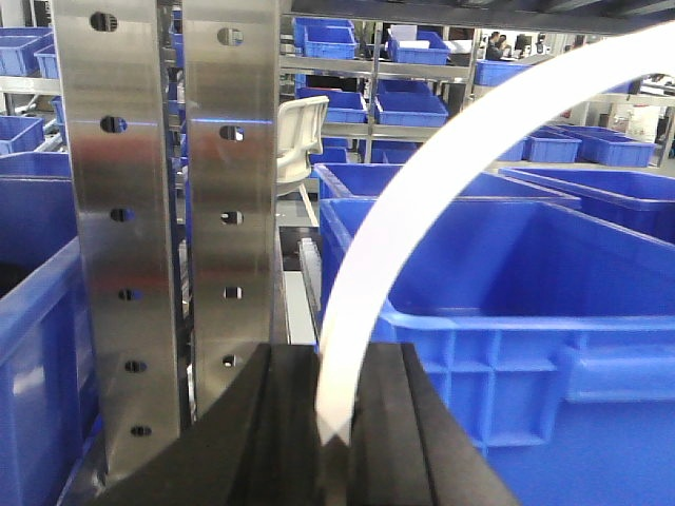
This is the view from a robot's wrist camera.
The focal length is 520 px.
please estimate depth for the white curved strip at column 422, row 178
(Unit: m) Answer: 0.101 metres
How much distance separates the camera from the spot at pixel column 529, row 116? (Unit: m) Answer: 0.096 metres
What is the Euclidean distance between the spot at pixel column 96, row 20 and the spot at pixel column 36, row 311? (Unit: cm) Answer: 14.8 centimetres
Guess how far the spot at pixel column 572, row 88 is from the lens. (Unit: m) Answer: 0.097 metres
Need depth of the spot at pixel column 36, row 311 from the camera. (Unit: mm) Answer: 272 millimetres
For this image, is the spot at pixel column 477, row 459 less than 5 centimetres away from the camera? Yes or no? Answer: no
